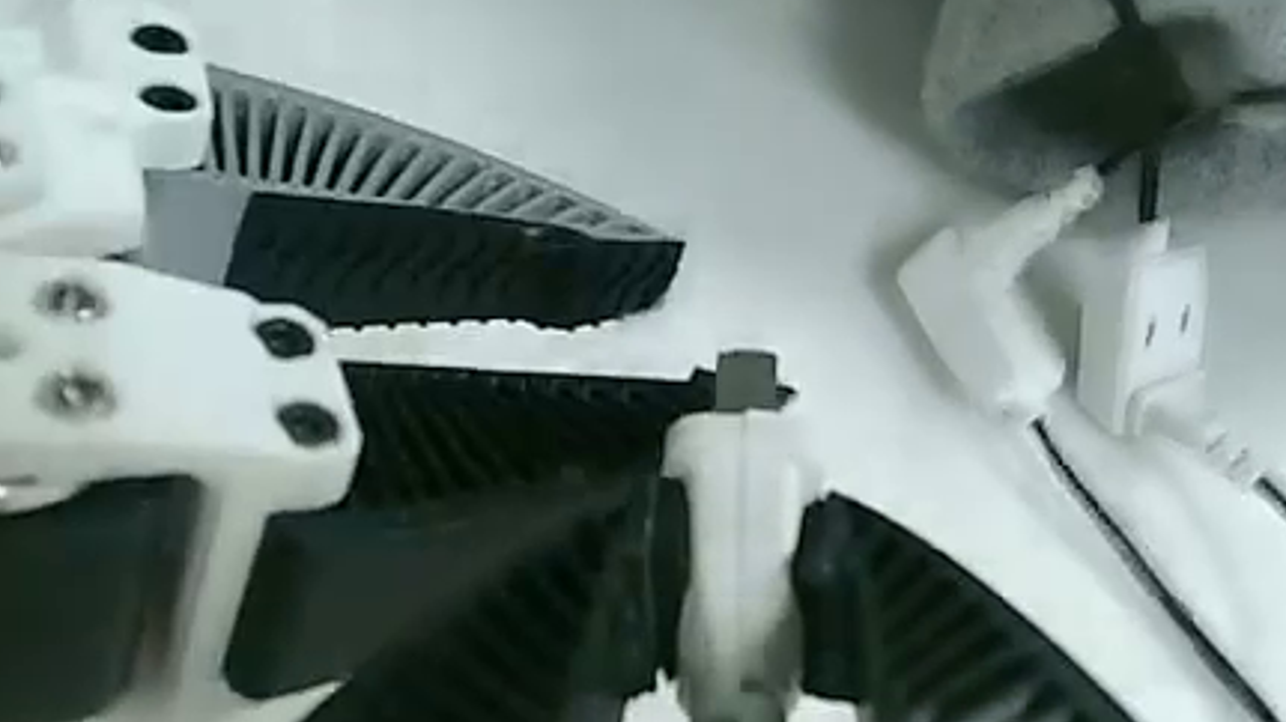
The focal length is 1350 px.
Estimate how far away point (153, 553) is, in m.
0.109
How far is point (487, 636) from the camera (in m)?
0.109
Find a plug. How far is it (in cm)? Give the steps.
Position in the image: (959, 281)
Edge pixels: (993, 218), (1062, 384)
Apparent span = sqrt((1062 - 993)**2 + (384 - 218)**2) = 180 px
Physical span ~ 4.9 cm
Depth = focal length * physical span / apparent span = 1350 * 4.9 / 180 = 36.8 cm
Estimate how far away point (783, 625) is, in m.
0.127
